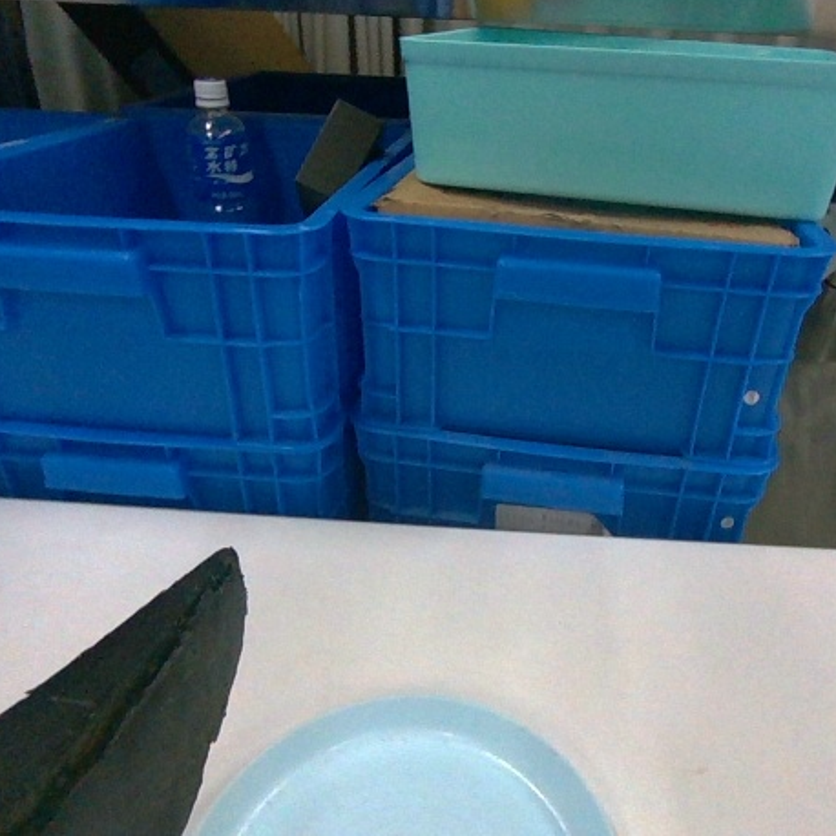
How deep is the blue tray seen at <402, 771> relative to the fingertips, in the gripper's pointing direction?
Around 14.2 centimetres.
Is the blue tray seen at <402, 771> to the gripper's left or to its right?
Left.
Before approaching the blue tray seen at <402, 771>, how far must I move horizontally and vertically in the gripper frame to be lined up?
Left 5.0 centimetres, then down 25.8 centimetres.
